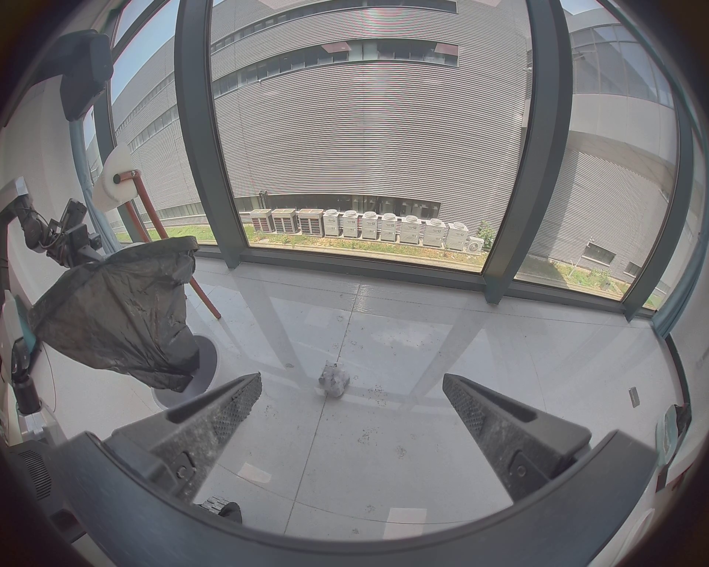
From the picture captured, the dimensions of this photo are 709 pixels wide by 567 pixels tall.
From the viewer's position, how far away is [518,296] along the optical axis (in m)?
0.824

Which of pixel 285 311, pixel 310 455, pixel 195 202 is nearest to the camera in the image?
pixel 310 455

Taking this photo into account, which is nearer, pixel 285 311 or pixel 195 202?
pixel 285 311

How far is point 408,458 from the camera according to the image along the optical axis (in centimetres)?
40.3

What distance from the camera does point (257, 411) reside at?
502 millimetres

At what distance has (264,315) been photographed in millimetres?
802

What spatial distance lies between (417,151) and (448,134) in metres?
0.139

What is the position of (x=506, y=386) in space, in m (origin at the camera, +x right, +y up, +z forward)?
(0.547, -0.362, 0.516)

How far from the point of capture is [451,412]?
486mm

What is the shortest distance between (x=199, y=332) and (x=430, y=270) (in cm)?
115.1

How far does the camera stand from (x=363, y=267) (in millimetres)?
960

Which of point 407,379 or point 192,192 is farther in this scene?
point 192,192

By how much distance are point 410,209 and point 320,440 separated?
91.7 centimetres

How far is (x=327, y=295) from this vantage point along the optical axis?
88.7 cm

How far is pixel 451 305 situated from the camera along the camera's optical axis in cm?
81.6

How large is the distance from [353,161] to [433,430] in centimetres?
100.4

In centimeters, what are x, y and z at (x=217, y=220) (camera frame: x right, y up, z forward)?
(-72.1, 34.2, 87.5)

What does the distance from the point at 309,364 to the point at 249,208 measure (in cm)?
89.2

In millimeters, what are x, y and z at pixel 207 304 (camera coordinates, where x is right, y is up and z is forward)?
(-624, -86, 708)

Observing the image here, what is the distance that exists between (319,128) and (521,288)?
123.6 cm

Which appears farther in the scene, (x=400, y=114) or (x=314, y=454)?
(x=400, y=114)

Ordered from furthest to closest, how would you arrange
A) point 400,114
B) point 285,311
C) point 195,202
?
1. point 195,202
2. point 285,311
3. point 400,114

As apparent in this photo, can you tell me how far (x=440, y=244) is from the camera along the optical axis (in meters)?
0.870
